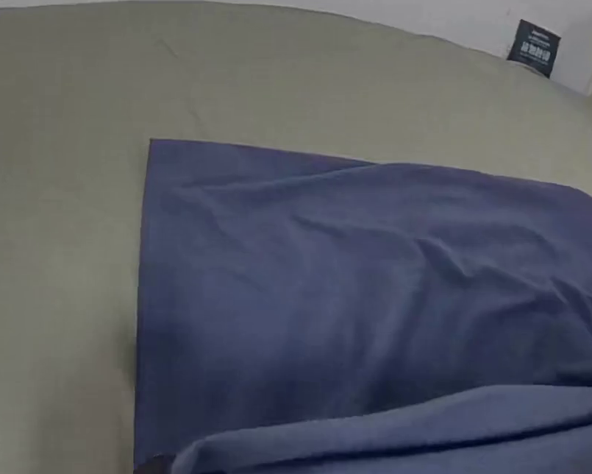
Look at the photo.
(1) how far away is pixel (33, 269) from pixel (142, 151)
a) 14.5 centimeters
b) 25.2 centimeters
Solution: a
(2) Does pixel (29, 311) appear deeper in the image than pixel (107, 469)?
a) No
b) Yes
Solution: b
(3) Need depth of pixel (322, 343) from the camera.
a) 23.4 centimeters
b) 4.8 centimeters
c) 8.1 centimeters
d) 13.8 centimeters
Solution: a
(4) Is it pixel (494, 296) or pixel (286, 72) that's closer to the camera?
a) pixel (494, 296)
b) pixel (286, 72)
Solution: a
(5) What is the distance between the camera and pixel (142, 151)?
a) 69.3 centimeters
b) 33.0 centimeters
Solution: b
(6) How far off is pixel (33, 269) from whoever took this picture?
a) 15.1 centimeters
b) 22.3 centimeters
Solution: b
